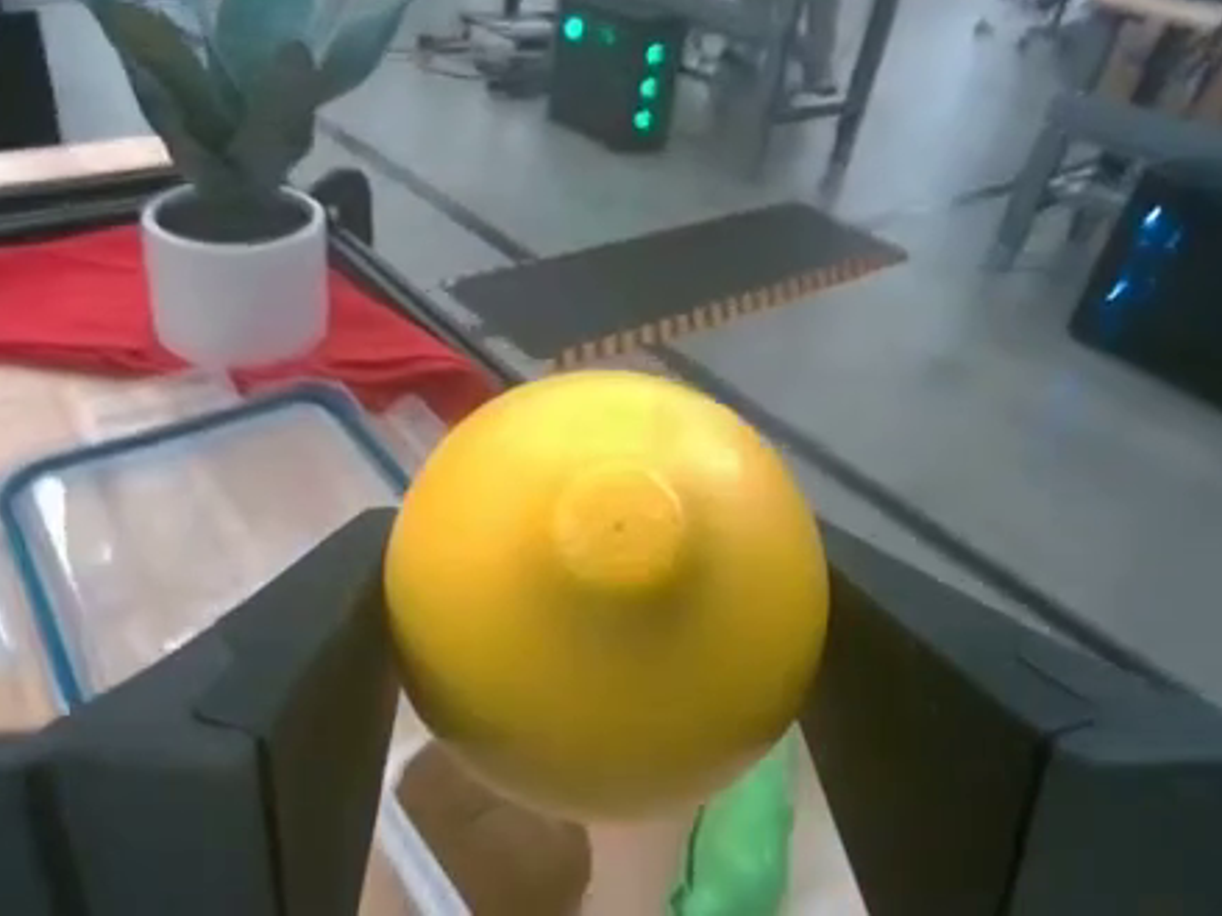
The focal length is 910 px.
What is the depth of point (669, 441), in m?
0.086
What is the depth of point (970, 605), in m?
0.077
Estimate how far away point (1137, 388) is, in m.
2.290
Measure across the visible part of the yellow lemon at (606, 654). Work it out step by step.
True span ≈ 4.3 cm
Opposite edges: (606, 371), (606, 819)
Span in pixels = 819 - 371 = 448 px
